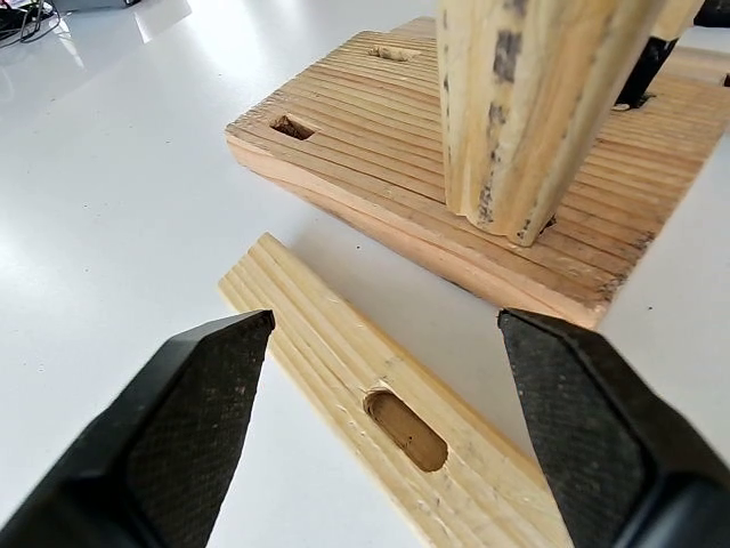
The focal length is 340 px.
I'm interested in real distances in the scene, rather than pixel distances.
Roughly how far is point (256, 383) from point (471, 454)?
6.6 centimetres

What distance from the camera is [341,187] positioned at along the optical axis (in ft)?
0.56

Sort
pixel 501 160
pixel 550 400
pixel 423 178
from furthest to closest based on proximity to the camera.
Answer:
pixel 423 178 → pixel 501 160 → pixel 550 400

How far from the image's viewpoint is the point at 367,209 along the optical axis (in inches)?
6.54

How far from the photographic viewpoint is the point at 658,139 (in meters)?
0.15

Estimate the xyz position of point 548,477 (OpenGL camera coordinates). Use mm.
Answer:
(37, -39, -74)

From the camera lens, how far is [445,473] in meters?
0.10

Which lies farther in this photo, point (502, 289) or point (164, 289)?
point (164, 289)

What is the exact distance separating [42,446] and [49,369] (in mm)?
41

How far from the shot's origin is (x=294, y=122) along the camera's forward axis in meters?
0.22

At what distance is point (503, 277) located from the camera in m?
0.13

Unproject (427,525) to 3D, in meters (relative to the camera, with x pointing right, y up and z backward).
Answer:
(0.015, -0.065, -0.098)

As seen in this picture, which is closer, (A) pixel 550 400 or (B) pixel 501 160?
(A) pixel 550 400

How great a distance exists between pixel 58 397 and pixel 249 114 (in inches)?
7.67

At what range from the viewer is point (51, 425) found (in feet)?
0.49

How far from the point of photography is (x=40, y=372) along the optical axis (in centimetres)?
16.9

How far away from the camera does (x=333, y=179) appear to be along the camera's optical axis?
0.18m

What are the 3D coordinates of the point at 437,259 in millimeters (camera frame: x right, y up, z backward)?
(28, 16, -151)

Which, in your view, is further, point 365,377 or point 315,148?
point 315,148

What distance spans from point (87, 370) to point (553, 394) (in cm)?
19.7

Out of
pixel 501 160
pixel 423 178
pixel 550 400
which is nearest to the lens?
pixel 550 400

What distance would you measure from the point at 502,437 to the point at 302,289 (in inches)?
3.75

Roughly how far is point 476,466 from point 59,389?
0.611 ft
